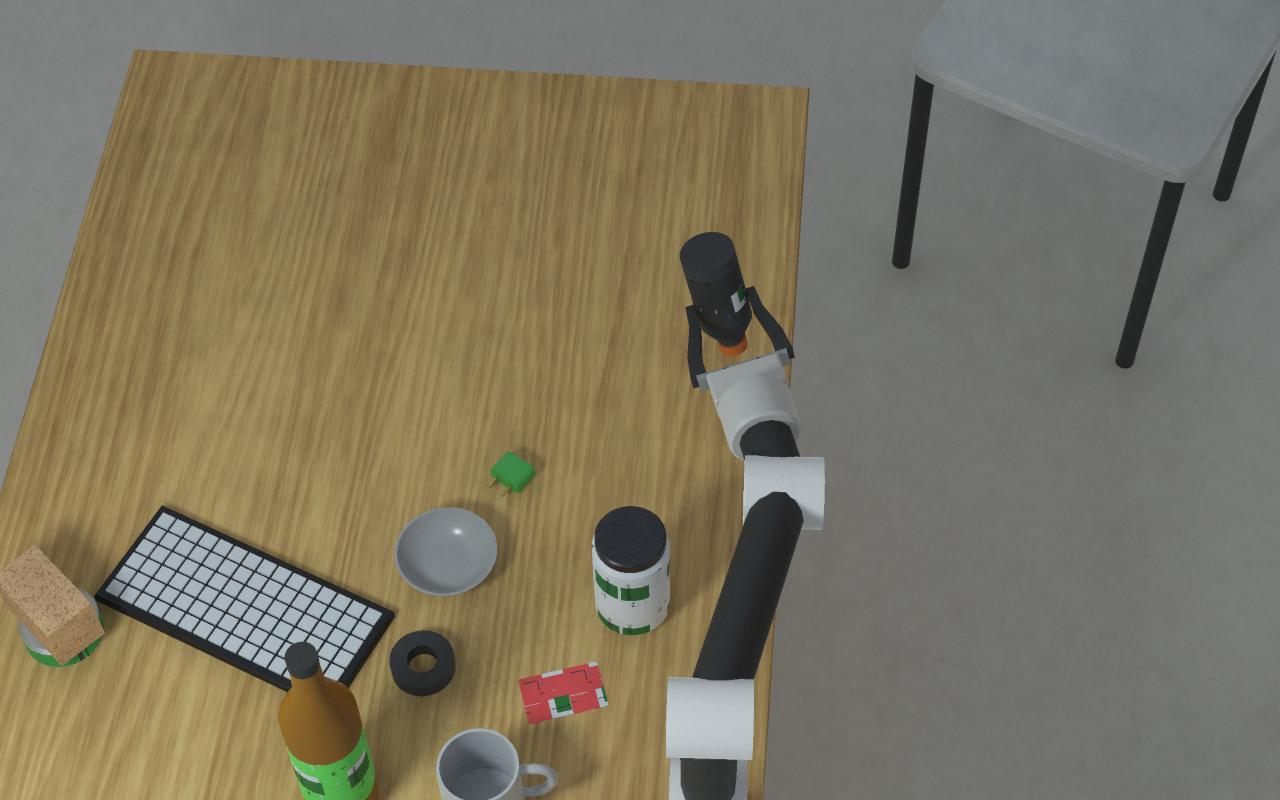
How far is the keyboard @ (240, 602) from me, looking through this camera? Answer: 7.8ft
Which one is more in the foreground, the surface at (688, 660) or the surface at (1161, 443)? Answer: The surface at (688, 660)
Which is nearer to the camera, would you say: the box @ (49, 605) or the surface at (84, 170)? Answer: The box @ (49, 605)
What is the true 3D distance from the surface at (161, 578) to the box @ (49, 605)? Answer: 0.5ft
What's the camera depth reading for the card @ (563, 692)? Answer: 7.7ft
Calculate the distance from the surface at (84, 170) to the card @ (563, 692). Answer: 5.5ft
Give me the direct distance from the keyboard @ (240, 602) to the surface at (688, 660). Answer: 1.6ft
